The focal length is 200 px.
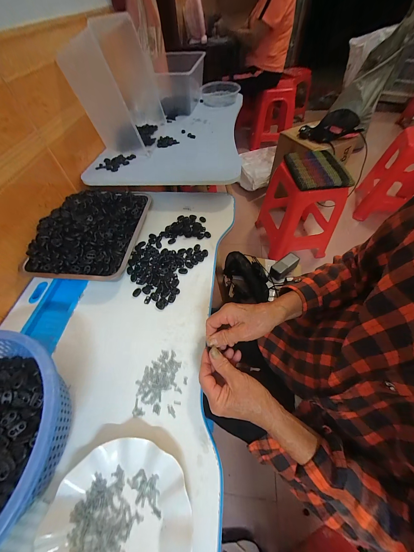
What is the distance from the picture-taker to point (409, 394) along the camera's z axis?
8.64 inches

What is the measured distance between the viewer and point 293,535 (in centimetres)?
67.6

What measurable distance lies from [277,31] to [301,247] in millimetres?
1948

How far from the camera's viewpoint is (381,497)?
9.32 inches

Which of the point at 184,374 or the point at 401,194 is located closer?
the point at 184,374

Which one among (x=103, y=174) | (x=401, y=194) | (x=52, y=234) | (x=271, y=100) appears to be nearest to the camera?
(x=52, y=234)

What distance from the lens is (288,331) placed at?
1.489ft

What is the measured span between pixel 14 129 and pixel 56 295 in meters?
0.361

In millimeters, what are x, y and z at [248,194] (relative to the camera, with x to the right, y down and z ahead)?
(351, -680, 1693)

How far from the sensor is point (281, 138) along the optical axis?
4.256ft

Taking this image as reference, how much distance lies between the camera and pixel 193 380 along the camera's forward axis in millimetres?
349

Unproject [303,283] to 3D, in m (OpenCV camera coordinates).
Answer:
(0.174, 0.014, 0.364)

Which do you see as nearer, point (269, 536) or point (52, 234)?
point (52, 234)

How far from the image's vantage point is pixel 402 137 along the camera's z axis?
1.366 m

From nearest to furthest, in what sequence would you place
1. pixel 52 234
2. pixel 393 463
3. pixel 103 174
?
1. pixel 393 463
2. pixel 52 234
3. pixel 103 174

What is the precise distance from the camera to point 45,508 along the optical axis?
0.272 metres

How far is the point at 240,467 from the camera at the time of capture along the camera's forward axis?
0.745 meters

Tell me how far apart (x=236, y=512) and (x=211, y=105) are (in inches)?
63.73

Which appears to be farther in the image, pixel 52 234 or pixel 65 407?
pixel 52 234

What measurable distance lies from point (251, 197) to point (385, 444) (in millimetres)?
1721

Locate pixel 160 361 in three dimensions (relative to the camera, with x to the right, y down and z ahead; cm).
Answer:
(-8.4, 15.6, 36.6)

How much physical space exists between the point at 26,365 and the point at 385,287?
525mm

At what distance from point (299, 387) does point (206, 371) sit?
7.46 inches
